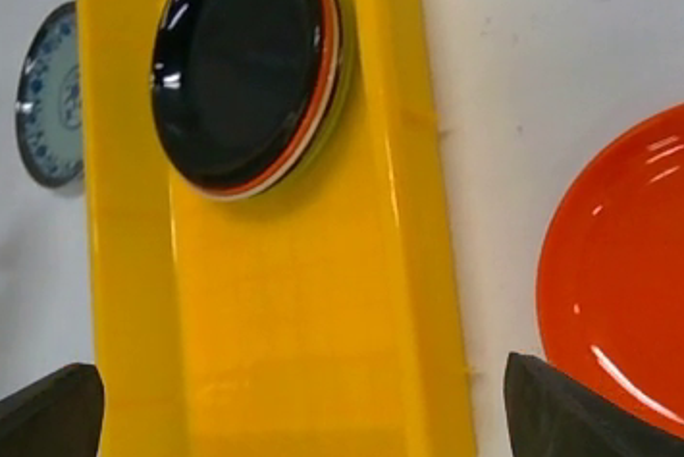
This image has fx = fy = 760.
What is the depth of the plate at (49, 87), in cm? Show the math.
Real span ≈ 14.4 cm
Edges: (49, 14), (49, 186)
Span in pixels = 186 - 14 = 172 px
Distance from the camera = focal length * real span / span in pixels = 760 * 14.4 / 172 = 63.6 cm
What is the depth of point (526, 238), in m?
0.352
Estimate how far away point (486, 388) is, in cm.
36.2
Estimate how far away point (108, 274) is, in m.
0.483
